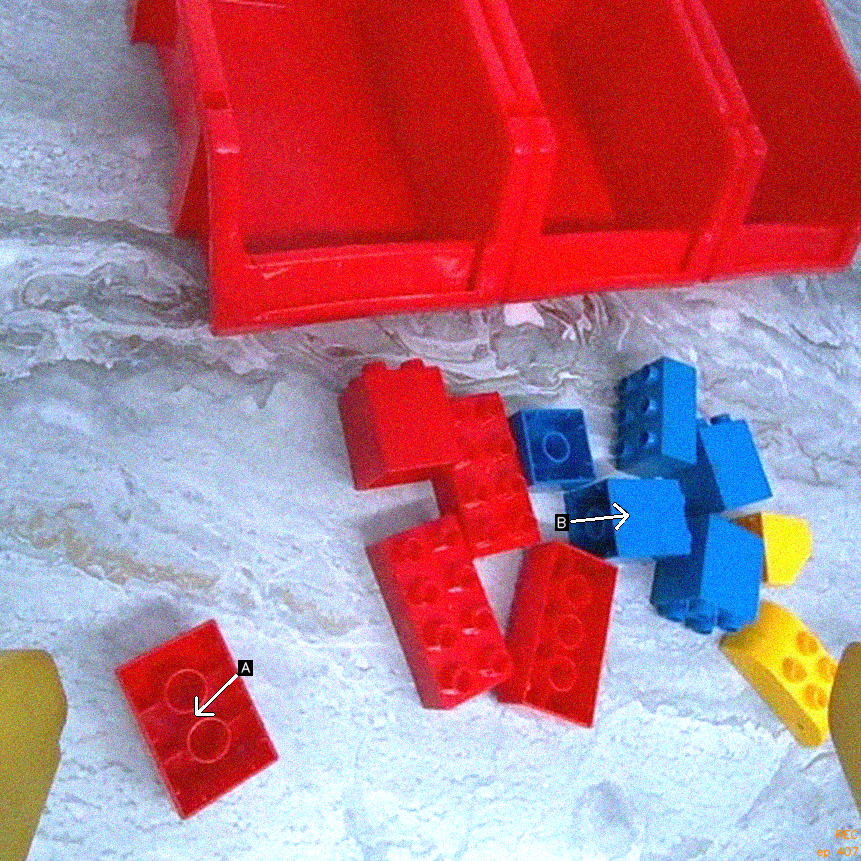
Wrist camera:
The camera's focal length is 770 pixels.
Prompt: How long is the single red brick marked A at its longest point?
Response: 0.047m

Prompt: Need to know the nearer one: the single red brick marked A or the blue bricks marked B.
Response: the single red brick

